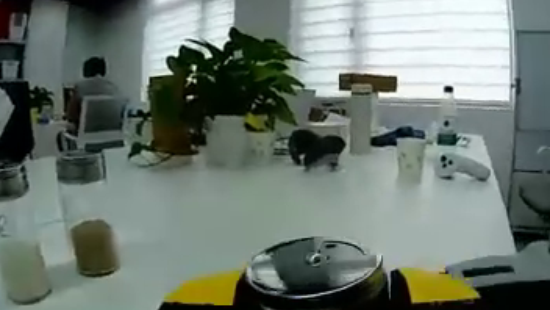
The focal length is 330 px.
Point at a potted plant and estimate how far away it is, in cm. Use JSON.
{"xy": [236, 82], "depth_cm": 79.3}
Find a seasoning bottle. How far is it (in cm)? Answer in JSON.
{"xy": [83, 185], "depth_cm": 24.0}
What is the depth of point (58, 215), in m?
0.369
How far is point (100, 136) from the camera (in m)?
2.089
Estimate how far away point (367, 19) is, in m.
2.300
